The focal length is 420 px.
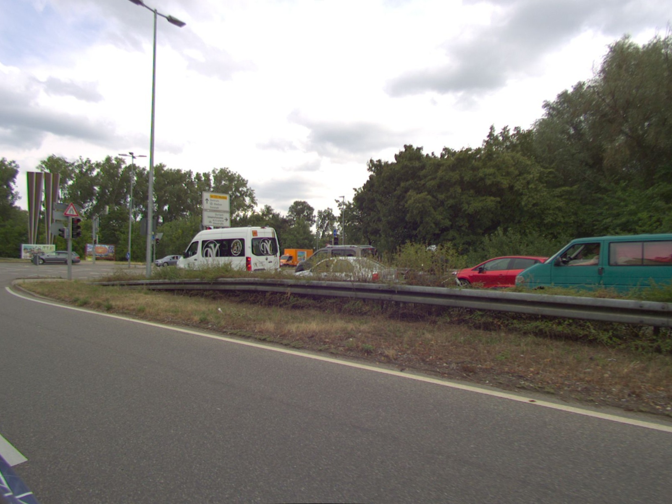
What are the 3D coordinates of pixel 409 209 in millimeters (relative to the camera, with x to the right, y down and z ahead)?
(6508, -3673, 37540)

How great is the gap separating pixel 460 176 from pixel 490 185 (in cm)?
338

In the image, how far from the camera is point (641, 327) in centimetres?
549

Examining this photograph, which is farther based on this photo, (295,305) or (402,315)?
(295,305)

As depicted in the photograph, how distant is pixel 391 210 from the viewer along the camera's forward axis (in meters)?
38.1

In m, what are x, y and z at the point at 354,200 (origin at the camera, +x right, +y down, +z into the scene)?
(2.39, -6.35, 53.51)

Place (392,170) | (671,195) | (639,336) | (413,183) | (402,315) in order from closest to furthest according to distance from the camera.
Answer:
1. (639,336)
2. (402,315)
3. (671,195)
4. (413,183)
5. (392,170)

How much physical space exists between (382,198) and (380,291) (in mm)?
34158

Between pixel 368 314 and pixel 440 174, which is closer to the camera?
pixel 368 314

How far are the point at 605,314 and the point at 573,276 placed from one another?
14.7 feet

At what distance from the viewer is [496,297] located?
6575 millimetres

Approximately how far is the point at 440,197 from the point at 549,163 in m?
10.9

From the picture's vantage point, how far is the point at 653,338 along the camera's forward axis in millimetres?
5713

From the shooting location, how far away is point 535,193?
3267 centimetres

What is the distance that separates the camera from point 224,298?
37.7 ft

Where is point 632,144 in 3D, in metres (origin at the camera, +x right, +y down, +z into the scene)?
(20.69, -7.30, 29.99)

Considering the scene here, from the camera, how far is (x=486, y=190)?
106 ft

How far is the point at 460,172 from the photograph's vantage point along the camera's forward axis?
32.1 metres

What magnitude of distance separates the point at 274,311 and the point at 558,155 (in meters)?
33.6

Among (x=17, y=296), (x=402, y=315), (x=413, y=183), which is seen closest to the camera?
(x=402, y=315)

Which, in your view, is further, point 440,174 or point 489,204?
point 440,174

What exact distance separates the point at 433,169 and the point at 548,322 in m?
29.1

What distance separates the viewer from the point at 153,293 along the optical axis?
1416cm
